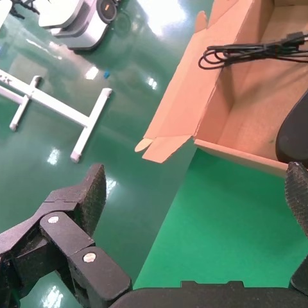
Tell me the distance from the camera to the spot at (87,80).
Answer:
2.06 meters
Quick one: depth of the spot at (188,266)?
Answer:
0.34 meters
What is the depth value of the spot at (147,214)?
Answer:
1.38 meters
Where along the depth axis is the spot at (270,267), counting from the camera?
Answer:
0.28 meters
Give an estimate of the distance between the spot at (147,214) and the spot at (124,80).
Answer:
0.89 meters
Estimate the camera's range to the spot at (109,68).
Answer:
1.95 meters
